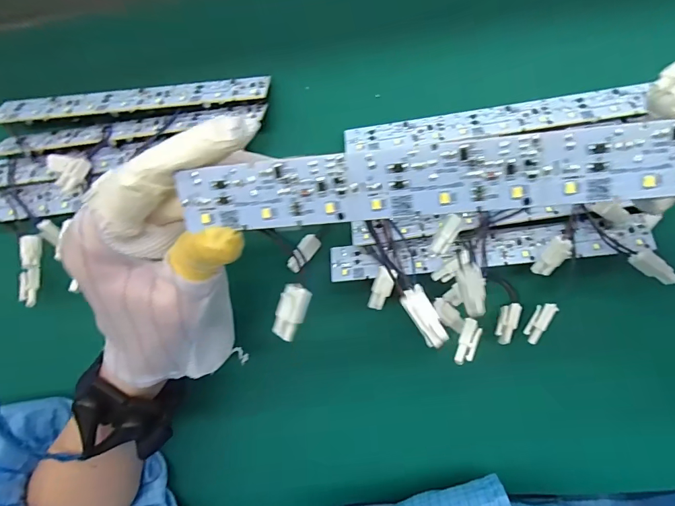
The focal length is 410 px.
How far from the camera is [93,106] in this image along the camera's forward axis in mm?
281

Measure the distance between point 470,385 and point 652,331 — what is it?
13.7 cm

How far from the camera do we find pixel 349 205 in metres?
0.147

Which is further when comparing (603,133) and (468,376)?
(468,376)

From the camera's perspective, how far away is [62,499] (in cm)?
24.7

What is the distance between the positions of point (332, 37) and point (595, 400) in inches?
13.73

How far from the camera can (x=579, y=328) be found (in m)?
0.314

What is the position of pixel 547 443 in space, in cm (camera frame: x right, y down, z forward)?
(16.0, 14.5, 30.8)

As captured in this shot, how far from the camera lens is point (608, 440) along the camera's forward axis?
29.3cm

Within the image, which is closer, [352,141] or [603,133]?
[603,133]

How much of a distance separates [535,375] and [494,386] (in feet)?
0.109

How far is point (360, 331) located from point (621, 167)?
223 millimetres

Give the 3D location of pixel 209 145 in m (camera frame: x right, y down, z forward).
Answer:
(-0.044, -0.037, 0.145)

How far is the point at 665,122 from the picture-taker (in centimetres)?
12.3

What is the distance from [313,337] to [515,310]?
0.146m

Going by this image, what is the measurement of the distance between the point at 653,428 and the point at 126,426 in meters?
0.337

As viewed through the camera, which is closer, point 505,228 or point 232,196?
point 232,196

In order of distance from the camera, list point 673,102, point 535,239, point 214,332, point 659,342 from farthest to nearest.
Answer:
point 659,342 → point 535,239 → point 214,332 → point 673,102

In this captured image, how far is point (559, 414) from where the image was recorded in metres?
0.311

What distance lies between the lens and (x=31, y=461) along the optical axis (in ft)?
0.891

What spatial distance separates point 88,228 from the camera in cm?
16.2

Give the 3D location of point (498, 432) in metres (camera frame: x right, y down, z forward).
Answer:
(0.126, 0.141, 0.319)

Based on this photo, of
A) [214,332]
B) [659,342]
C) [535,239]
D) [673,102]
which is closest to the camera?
[673,102]
